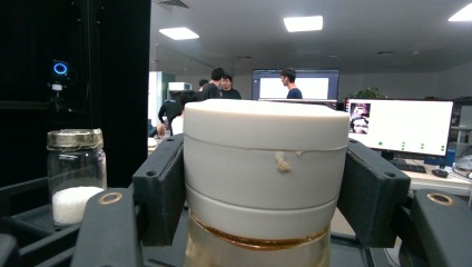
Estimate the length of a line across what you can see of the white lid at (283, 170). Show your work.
Real size ~ 5.0 cm
Opposite edges: (184, 165), (341, 174)
Apparent size = sqrt((341 - 184)**2 + (174 - 165)**2) = 157 px
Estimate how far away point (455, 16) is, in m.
2.924
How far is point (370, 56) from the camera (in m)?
4.376
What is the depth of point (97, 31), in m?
1.361
